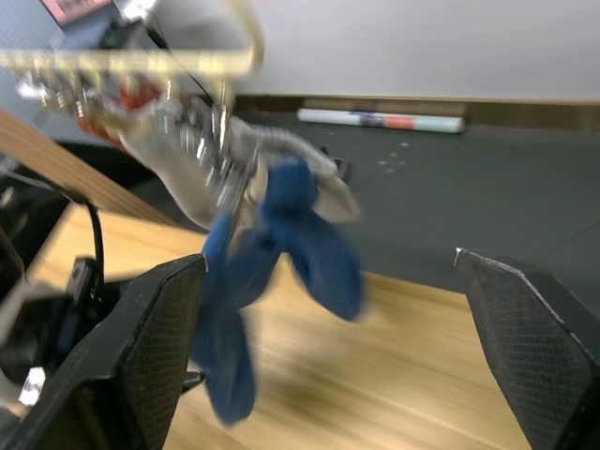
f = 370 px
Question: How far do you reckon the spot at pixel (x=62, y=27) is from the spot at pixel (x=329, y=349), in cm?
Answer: 146.9 cm

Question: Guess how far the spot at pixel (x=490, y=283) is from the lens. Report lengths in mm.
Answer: 86 mm

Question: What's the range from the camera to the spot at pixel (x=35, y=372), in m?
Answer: 0.189 m

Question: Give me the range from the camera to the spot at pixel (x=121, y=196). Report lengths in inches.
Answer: 24.0 in

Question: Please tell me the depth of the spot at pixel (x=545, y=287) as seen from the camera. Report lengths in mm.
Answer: 72 mm

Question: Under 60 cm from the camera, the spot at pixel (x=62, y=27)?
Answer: no

